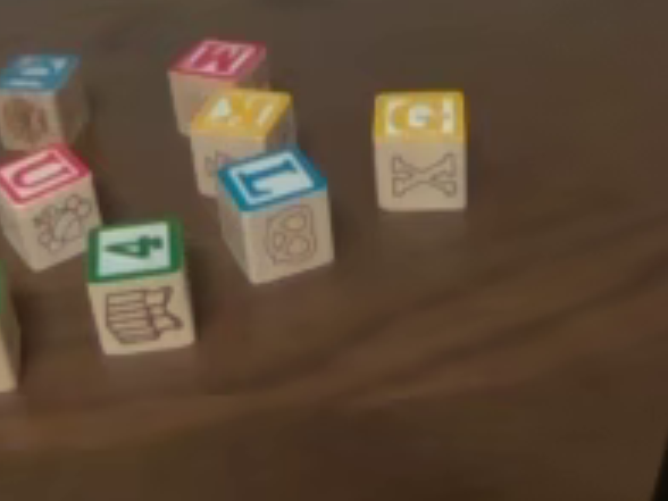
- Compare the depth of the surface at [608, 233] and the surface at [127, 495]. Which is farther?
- the surface at [608, 233]
